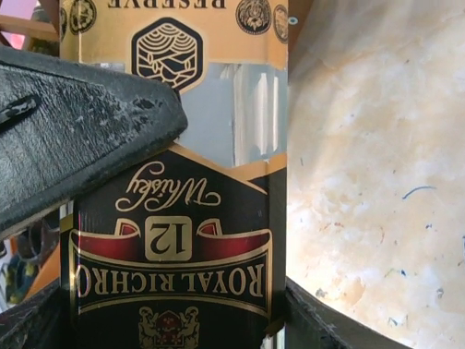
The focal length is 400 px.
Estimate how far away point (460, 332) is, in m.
0.240
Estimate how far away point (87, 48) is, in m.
0.101
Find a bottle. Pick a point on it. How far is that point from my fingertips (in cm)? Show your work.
Where the fingertips would meet: at (176, 279), depth ≈ 14.9 cm
Bottle: at (172, 242), depth ≈ 10.3 cm
Forward = object depth - fingertip depth = 10.3 - 14.9 = -4.6 cm
Right of the fingertips ≈ 0.0 cm
Down from the fingertips ≈ -1.6 cm
Distance = sqrt(forward^2 + right^2 + down^2) = sqrt((-4.6)^2 + 0.0^2 + (-1.6)^2) = 4.9 cm
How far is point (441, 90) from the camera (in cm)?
28.5
